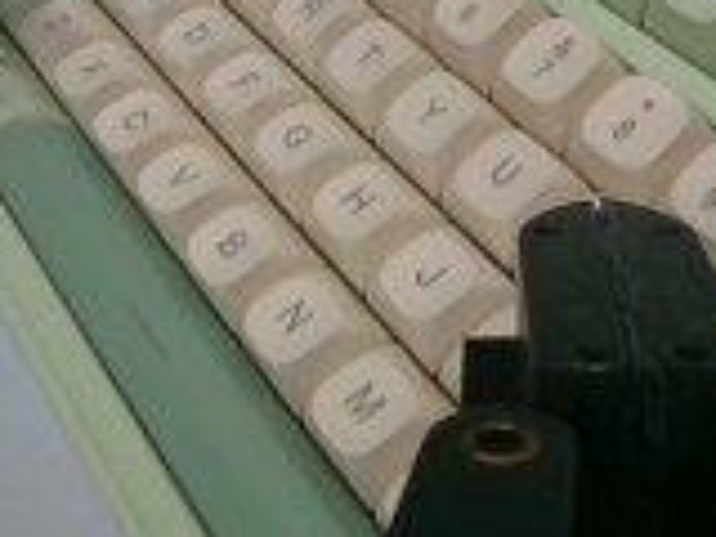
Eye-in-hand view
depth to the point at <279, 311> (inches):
5.9
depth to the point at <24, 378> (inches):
7.8
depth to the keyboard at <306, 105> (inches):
6.7
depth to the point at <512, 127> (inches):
6.1
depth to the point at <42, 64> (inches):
8.0
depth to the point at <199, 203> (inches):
6.6
